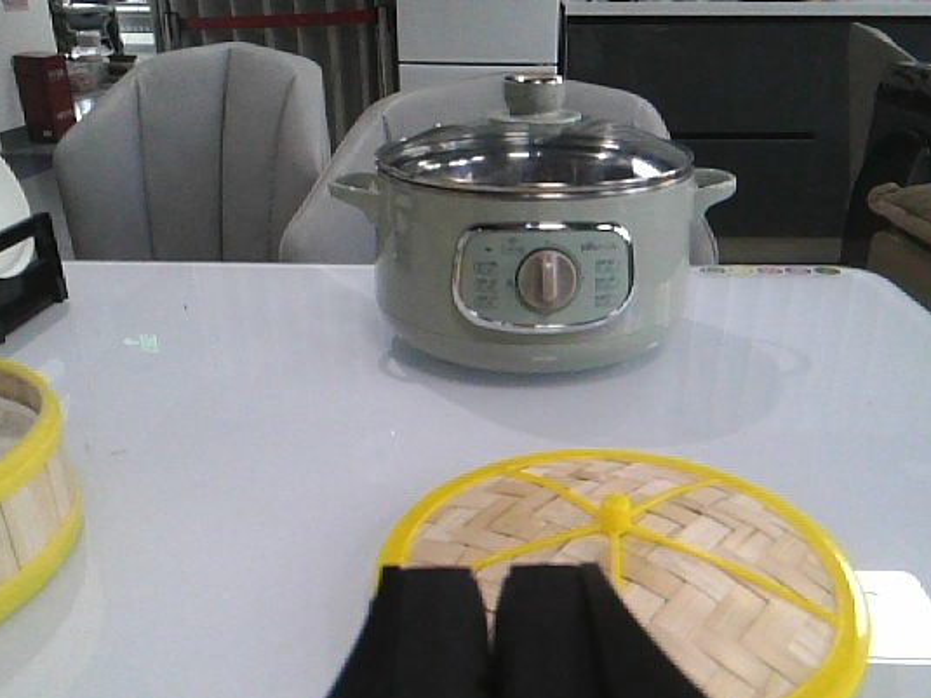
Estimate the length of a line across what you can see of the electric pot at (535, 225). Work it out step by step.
Actual span ≈ 25.9 cm
Opposite edges: (378, 150), (674, 317)
Apparent span = √((674 − 378)² + (317 − 150)²) = 340 px
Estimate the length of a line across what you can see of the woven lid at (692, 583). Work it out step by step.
Actual span ≈ 21.0 cm
Opposite edges: (463, 477), (863, 663)
Apparent span = √((863 − 463)² + (663 − 477)²) = 441 px
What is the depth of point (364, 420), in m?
0.567
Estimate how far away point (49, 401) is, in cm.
44.9
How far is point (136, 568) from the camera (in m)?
0.423
